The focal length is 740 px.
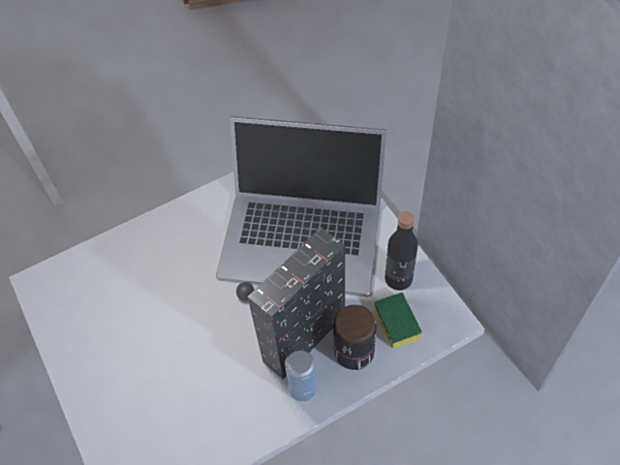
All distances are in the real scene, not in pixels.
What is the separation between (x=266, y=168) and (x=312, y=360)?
489mm

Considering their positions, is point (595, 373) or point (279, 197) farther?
point (595, 373)

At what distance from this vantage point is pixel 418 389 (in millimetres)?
2277

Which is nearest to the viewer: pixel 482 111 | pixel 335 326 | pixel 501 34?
pixel 335 326

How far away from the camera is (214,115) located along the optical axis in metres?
2.928

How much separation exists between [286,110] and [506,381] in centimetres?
134.1

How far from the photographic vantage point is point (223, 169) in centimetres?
278.0

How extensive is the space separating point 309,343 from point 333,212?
33.6 cm

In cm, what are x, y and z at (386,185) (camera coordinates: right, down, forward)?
(27.9, -17.3, 270.7)

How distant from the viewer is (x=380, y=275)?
157.7 centimetres

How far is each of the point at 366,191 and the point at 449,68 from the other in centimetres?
45.7

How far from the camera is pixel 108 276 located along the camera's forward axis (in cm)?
160.3

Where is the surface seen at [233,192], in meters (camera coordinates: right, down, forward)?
(-0.177, -0.093, 1.714)

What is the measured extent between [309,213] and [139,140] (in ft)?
4.662

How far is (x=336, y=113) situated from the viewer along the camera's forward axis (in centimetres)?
290.7

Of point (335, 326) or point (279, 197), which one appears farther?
point (279, 197)

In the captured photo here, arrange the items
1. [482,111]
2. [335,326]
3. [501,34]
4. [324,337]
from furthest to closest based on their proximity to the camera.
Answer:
[482,111] > [501,34] > [324,337] > [335,326]

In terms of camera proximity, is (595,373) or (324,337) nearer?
(324,337)

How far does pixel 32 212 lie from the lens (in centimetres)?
270.5

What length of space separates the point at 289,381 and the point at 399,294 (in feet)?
1.004

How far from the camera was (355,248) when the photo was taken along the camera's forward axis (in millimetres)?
1603

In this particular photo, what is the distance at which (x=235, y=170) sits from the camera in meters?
1.651

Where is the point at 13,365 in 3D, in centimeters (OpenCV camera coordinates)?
(-95.7, 42.9, 237.6)
